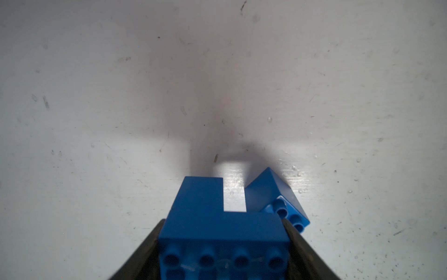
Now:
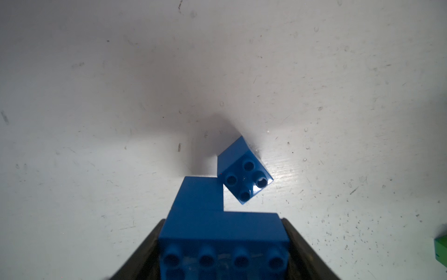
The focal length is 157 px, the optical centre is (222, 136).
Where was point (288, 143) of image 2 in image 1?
[335, 171]
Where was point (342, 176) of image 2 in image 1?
[389, 215]
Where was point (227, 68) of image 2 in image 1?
[283, 82]
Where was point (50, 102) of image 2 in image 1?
[92, 94]
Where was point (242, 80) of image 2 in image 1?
[298, 97]
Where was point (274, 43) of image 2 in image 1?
[343, 60]
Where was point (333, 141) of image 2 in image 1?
[386, 177]
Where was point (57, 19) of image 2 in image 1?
[110, 8]
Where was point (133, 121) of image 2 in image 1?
[172, 125]
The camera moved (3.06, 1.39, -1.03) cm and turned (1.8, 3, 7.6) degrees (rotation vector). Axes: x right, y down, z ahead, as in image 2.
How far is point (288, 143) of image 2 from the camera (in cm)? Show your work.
In image 1: (335, 171)
Lens distortion: small
With the camera's turn undone = (335, 171) rotated by (-1.8, -3, -7.6) degrees = (327, 161)
Shift in x = 327 - 288 = 39 px
Pixels from centre = 327 - 222 = 105 px
Depth = (focal length × move right - pixels from centre × move ahead) / shift = (157 × 3.06 - 105 × (-1.03)) / 39 = (480.42 - (-108.15)) / 39 = 588.57 / 39 = 15.1 cm
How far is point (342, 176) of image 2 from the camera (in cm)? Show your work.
In image 1: (389, 215)
Lens distortion: small, but non-square pixels can throw off triangulation
Depth by eye ≈ 16.1 cm
